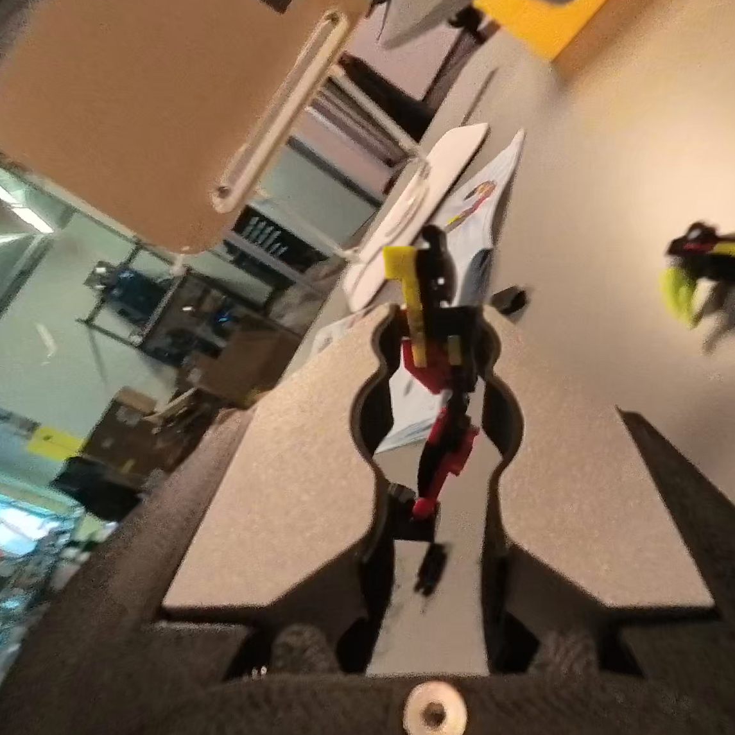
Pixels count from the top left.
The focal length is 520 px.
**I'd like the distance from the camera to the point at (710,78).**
0.222 m

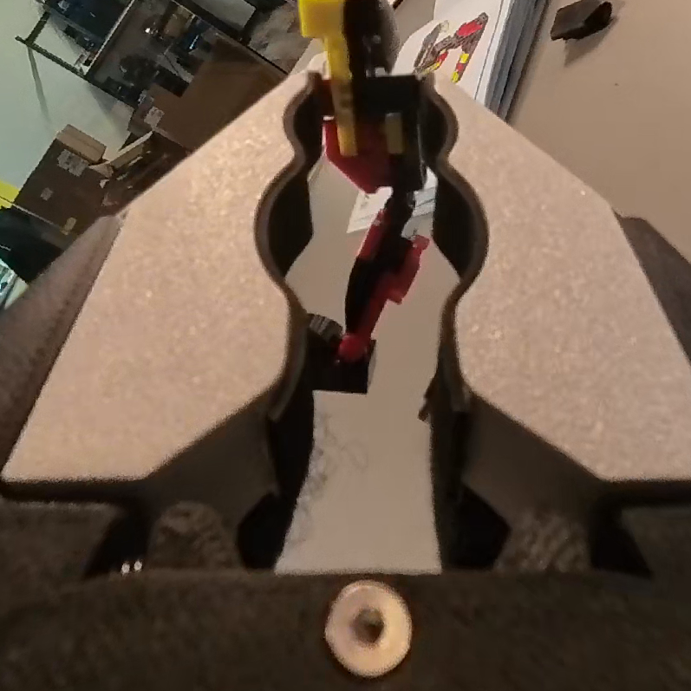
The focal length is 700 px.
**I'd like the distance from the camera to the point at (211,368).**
0.078 m

